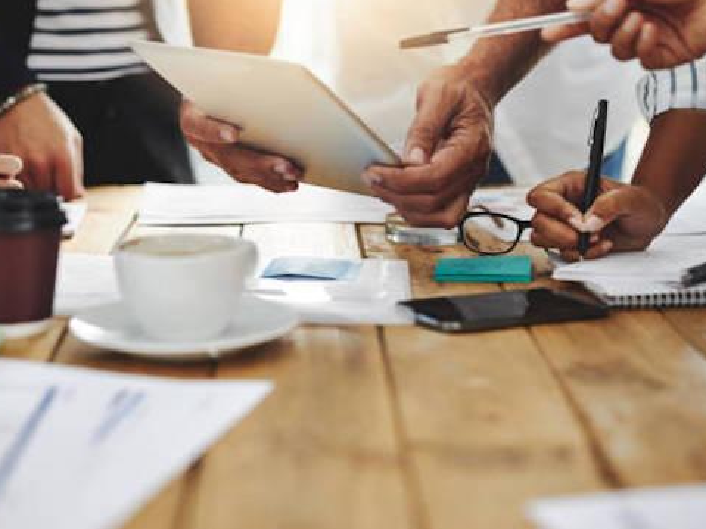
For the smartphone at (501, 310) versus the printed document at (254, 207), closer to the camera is the smartphone.
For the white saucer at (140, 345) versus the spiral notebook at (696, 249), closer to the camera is the white saucer.
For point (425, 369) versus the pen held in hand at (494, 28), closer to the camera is point (425, 369).
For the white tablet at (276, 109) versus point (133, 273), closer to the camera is point (133, 273).
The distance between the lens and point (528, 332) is 1.2 m.
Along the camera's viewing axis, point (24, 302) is 1.2 m out.
